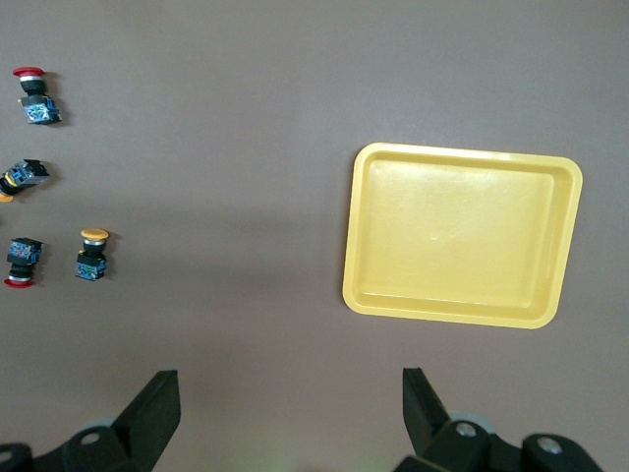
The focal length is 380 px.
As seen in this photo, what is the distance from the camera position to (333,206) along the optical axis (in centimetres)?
59.7

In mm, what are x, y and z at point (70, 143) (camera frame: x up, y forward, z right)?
(151, 601, -393)

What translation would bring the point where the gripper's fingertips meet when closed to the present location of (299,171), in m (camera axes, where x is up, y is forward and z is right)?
(0.162, 0.427, -0.016)

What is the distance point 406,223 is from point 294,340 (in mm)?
268

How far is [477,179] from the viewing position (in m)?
0.579

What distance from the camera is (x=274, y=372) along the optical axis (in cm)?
65.2

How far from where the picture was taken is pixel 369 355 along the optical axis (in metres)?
0.637

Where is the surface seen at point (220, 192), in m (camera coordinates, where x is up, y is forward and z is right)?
(0.072, 0.602, -0.152)

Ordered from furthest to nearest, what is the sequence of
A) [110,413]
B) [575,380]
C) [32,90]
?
[110,413] > [575,380] > [32,90]

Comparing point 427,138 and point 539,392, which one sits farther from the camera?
point 539,392

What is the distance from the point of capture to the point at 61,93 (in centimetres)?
58.8

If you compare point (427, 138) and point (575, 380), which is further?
point (575, 380)

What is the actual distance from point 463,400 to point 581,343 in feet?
0.695

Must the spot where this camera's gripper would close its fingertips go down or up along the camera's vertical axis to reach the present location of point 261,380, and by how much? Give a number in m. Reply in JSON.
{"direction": "down", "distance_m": 0.186}

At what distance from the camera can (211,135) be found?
58.8 centimetres

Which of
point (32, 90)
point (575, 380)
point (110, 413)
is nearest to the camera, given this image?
point (32, 90)

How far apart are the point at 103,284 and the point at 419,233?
531 millimetres

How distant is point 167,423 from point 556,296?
61.8 centimetres

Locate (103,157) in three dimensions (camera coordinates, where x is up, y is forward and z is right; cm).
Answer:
(12.7, 60.2, -34.0)

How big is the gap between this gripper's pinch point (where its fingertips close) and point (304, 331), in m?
0.482

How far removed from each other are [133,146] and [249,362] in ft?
1.319

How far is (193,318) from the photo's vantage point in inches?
25.27

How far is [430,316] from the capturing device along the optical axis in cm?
59.3

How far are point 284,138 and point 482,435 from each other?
0.531 meters

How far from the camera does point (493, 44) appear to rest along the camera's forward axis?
0.544 m

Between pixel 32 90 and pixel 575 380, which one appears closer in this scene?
pixel 32 90

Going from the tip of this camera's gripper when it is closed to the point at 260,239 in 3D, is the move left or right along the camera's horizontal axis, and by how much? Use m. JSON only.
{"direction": "left", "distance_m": 0.079}
